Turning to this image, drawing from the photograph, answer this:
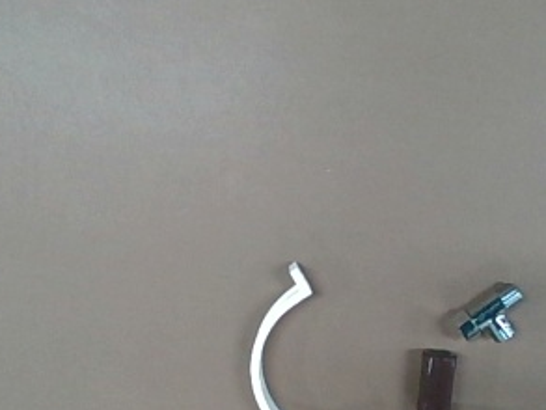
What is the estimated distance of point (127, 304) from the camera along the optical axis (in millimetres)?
633

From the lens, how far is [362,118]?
0.61 m

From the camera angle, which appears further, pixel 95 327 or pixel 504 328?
pixel 95 327

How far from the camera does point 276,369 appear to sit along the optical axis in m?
0.63

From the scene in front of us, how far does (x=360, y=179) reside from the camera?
2.005 feet

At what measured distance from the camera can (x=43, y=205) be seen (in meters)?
0.63

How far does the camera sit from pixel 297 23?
607 millimetres

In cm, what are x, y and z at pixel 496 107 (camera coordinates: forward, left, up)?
(59.9, -18.2, 7.8)

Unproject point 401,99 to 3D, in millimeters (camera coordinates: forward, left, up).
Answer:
(605, -105, 85)

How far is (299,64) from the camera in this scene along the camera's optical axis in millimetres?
609

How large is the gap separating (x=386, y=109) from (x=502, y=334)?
0.21 metres

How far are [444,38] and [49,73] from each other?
328mm

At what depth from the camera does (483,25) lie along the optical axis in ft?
1.96

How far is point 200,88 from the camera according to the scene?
617 mm

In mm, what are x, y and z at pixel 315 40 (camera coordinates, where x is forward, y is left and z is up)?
(607, -35, 132)

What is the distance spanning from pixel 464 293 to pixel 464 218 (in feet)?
0.21

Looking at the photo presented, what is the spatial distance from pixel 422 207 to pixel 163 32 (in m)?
0.26

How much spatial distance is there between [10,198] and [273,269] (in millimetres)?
238

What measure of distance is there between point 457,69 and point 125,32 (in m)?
0.27

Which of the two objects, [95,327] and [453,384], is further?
[95,327]
